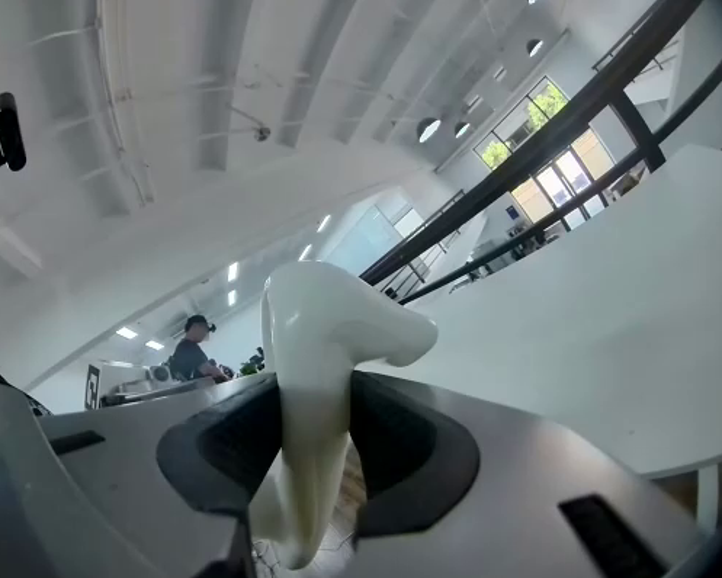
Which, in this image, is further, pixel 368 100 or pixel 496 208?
pixel 496 208

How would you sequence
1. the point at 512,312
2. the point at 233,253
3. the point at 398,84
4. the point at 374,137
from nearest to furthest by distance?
the point at 512,312, the point at 233,253, the point at 398,84, the point at 374,137

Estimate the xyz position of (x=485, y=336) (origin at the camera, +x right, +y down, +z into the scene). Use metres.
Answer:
(0.304, 0.116, 0.514)

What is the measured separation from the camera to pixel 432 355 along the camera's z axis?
624 mm

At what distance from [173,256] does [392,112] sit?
5839 mm

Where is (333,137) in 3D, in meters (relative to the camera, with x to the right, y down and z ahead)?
(-0.542, -3.539, 4.433)

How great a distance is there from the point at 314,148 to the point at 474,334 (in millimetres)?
4912

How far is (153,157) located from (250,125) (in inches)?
61.32

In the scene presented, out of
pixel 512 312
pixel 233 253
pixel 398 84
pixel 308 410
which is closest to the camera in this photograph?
pixel 308 410

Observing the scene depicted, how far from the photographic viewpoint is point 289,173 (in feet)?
11.904

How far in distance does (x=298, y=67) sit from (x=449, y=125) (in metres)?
5.230

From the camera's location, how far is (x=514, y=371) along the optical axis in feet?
1.157

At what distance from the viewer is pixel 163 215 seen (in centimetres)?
221.1

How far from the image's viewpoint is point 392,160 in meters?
5.609

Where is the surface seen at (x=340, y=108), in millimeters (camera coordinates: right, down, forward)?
(-285, -3658, 3636)

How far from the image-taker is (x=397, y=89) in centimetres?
392.7

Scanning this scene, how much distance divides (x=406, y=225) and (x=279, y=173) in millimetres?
3877

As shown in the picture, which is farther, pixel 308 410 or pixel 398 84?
pixel 398 84

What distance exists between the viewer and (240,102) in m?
2.121

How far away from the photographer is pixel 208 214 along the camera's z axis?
263.0 centimetres

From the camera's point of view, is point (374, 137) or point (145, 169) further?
point (374, 137)

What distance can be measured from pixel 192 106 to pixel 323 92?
2345 mm

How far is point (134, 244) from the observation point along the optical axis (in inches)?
75.73
